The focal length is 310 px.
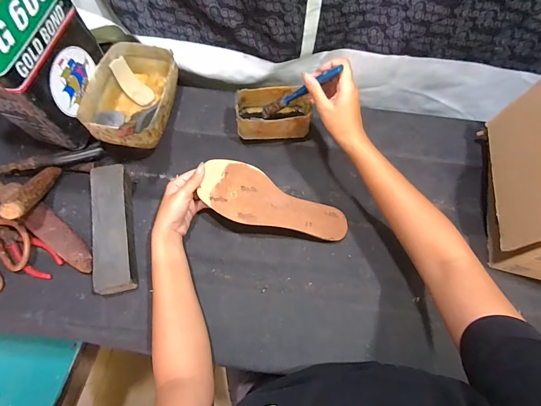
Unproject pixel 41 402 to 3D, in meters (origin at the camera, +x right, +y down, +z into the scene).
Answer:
(-0.455, 0.396, 0.621)

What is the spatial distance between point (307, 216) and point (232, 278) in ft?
0.48

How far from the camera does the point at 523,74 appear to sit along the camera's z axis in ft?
2.26

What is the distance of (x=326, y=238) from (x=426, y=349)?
0.666 ft

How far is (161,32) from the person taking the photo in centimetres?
69.1

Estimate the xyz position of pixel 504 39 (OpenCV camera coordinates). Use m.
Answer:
(0.477, -0.334, 0.638)

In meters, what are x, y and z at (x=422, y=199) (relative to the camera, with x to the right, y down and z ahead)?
(0.191, -0.005, 0.393)

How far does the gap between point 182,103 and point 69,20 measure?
0.20 meters

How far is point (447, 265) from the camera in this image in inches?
14.11

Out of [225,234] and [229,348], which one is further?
[225,234]

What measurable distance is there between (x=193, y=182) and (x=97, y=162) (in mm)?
228

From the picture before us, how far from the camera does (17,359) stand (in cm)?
63.6

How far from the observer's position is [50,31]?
0.42m

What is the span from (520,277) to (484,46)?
0.49 m

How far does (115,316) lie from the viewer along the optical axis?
444 millimetres

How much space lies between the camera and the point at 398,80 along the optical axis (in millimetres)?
780

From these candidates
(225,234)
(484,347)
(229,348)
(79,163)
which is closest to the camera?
(484,347)

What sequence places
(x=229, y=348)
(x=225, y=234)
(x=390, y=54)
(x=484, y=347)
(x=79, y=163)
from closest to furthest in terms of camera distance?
(x=484, y=347)
(x=229, y=348)
(x=225, y=234)
(x=79, y=163)
(x=390, y=54)

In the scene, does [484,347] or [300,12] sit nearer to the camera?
[484,347]

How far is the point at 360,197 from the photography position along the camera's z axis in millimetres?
548

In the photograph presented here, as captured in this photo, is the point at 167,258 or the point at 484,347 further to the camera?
the point at 167,258

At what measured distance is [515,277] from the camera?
47.5 cm

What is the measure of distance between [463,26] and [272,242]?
583 millimetres
